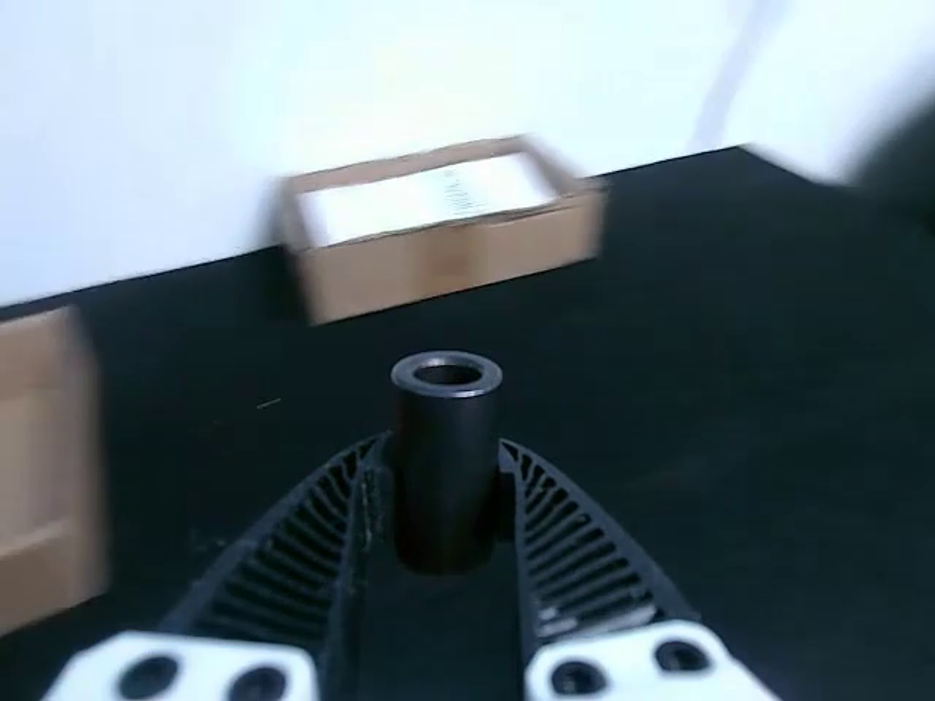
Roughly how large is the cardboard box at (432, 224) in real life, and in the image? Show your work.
Real span ≈ 19.1 cm
Edges: (290, 253), (601, 190)
Span in pixels = √((601 − 290)² + (253 − 190)²) = 317 px
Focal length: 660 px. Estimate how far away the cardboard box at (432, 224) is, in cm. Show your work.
Depth = focal length × real span / span in pixels = 660 × 19.1 / 317 = 39.8 cm
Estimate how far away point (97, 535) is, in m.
0.278
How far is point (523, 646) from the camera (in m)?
0.079
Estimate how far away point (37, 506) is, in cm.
28.9
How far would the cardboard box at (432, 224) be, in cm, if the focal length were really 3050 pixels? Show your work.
Depth = focal length × real span / span in pixels = 3050 × 19.1 / 317 = 183.8 cm
